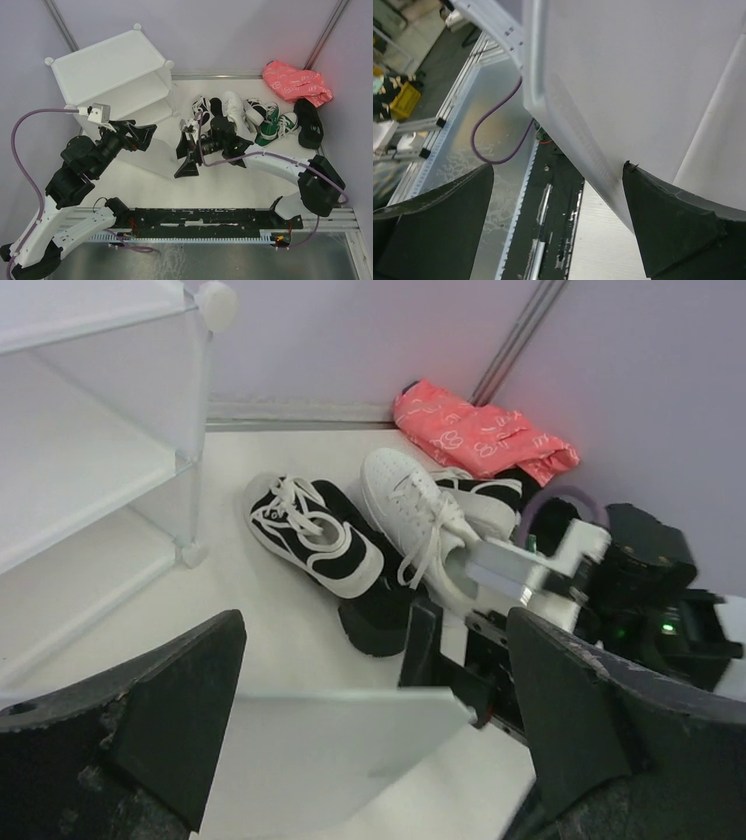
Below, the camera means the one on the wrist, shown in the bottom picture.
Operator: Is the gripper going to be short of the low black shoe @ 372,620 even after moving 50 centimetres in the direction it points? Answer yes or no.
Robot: no
